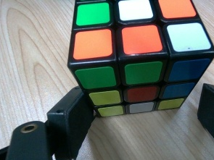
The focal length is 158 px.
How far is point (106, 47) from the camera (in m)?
0.055
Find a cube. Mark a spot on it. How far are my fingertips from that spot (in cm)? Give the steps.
Where the fingertips would meet: pixel (142, 95), depth ≈ 11.2 cm
Cube: pixel (136, 47), depth ≈ 5.4 cm
Ahead = object depth - fingertip depth = 5.4 - 11.2 = -5.8 cm
Right of the fingertips ≈ -0.7 cm
Down from the fingertips ≈ -2.0 cm
Total distance = √(ahead² + right² + down²) = √((-5.8)² + (-0.7)² + (-2.0)²) = 6.2 cm
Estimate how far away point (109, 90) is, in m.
0.067
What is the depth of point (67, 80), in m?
0.119
